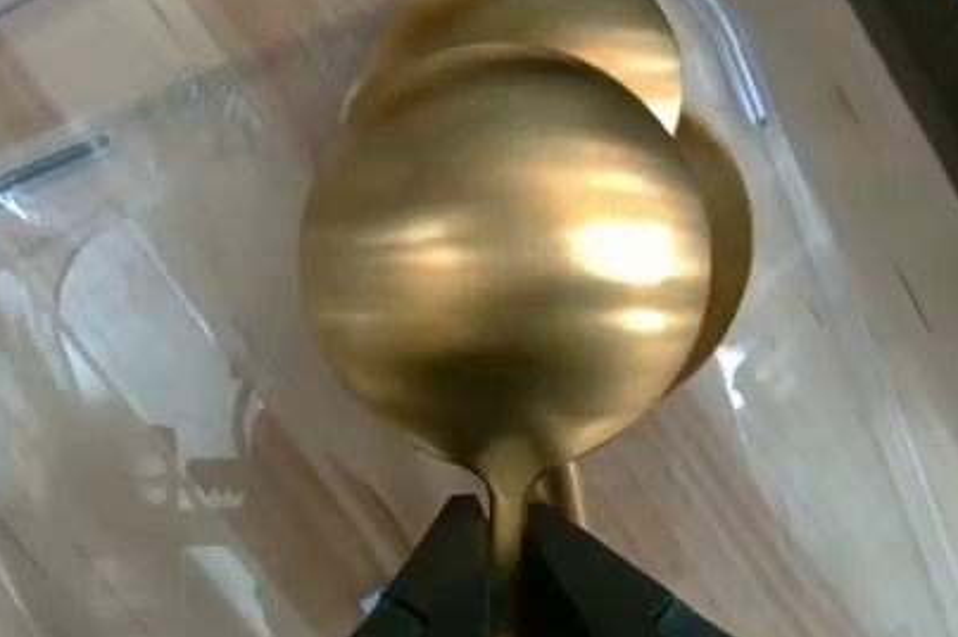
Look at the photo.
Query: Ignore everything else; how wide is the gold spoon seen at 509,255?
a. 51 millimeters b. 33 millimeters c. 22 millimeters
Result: a
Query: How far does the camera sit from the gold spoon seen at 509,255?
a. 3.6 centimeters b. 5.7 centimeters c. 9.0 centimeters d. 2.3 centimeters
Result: c
